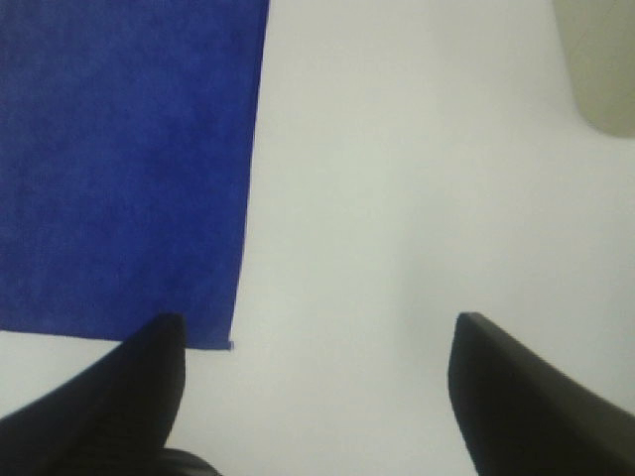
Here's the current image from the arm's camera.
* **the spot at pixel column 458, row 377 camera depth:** 0.120 meters
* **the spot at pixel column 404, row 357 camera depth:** 0.319 meters
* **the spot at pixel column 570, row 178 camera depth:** 0.324 meters
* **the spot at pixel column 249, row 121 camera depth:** 0.367 meters
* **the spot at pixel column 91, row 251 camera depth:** 0.366 meters
